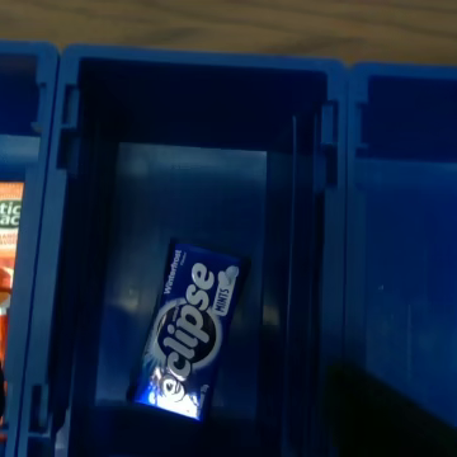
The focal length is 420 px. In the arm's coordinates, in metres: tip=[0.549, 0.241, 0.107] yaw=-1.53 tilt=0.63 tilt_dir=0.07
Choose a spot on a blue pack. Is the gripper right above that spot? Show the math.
Blue pack: at (189, 323)
Going straight down, the gripper lands at: (174, 323)
Gap right in the picture ≈ 0.007 m
Gap up in the picture ≈ 0.001 m
Picture right, in the arm's axes = (cos(yaw), sin(yaw)) = (cos(-1.53), sin(-1.53)) = (0.041, -0.999)
Picture up, in the arm's axes = (-sin(yaw), cos(yaw)) = (0.999, 0.041)
Move = gap right · picture right + gap up · picture up = 0.007 · (0.041, -0.999) + 0.001 · (0.999, 0.041) = (0.001, -0.007) m
Goal = tip + move = (0.549, 0.241) + (0.001, -0.007) = (0.550, 0.234) m
Length of the move = √(0.001² + (-0.007)²) = 0.007 m
Lined up (within 0.02 m)? 0.007 < 0.02, so yes
